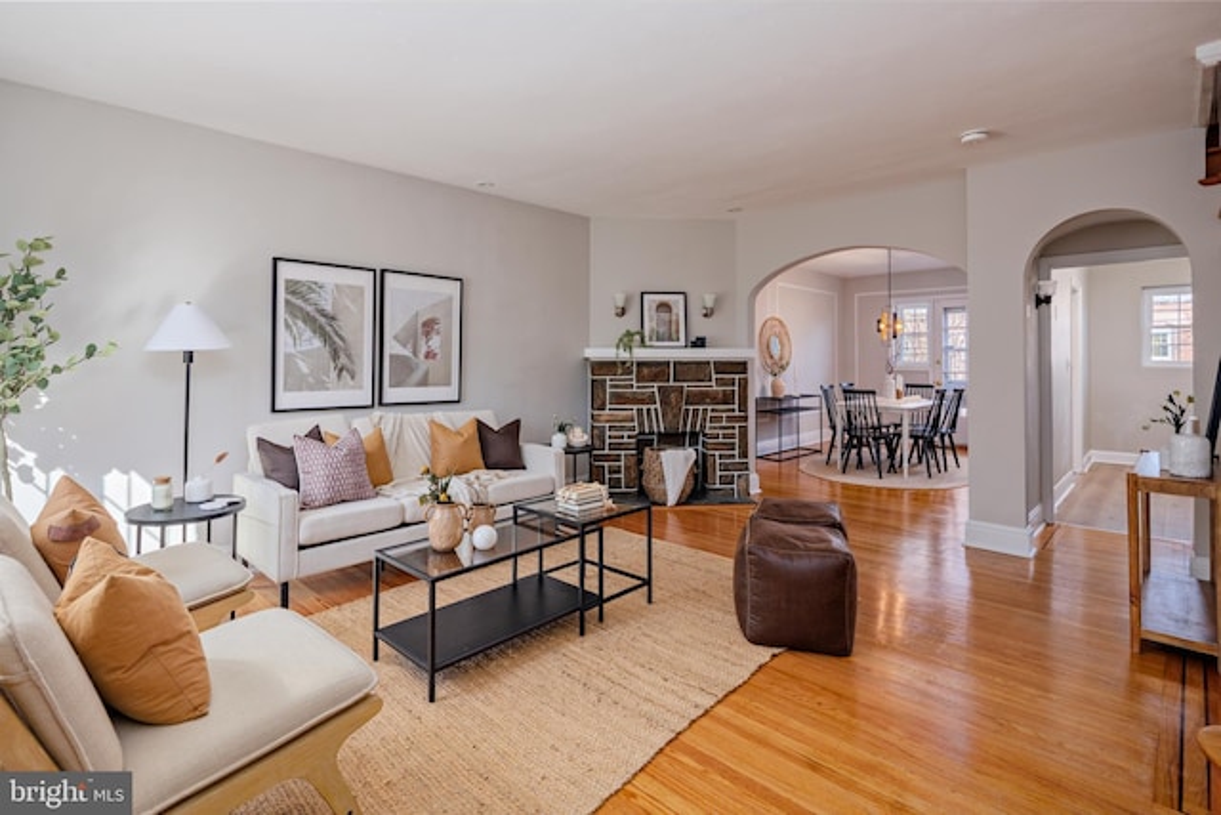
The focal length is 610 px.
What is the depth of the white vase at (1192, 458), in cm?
258.6
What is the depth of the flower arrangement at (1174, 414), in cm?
277.3
